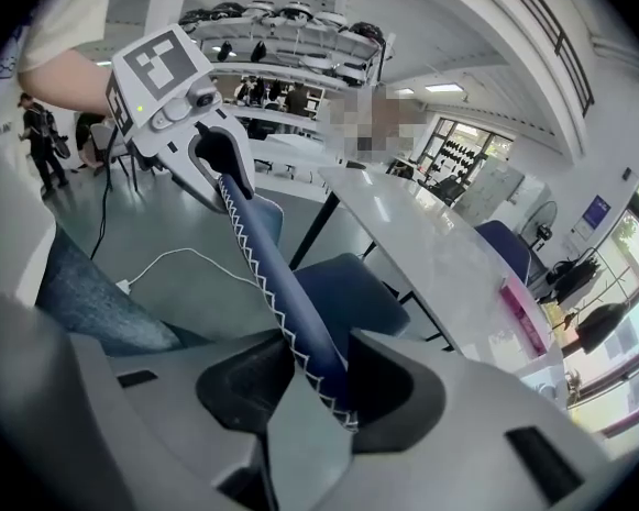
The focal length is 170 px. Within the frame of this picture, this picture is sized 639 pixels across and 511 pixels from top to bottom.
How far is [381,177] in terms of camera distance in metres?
0.63

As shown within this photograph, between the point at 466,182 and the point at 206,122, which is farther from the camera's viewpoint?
the point at 466,182

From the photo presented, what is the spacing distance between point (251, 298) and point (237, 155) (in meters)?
0.90

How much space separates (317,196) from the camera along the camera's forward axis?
6.978 ft

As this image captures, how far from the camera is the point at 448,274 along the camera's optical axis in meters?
0.30

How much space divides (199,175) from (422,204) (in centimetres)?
67.0

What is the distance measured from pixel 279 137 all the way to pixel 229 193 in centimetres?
251.5

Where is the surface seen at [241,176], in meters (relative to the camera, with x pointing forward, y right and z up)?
(0.175, -0.093, 0.093)

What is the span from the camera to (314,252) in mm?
1303

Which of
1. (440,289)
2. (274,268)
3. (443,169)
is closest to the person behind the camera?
(274,268)

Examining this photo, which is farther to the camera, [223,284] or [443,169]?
[443,169]

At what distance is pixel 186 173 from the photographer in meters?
0.14

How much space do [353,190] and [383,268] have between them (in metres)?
1.05

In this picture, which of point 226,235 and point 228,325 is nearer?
point 228,325

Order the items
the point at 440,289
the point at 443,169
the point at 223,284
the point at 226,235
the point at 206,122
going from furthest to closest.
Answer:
the point at 443,169 → the point at 226,235 → the point at 223,284 → the point at 440,289 → the point at 206,122

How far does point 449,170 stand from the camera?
362.7cm

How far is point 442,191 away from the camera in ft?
9.68

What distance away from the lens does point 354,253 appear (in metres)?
1.40

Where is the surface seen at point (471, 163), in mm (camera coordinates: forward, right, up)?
(2929, 3849, 2322)

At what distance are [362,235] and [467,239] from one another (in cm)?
112.5

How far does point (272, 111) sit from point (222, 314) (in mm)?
1982

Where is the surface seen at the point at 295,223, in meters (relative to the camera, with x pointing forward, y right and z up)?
(1.450, -0.216, 0.283)

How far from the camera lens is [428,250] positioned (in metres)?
0.34
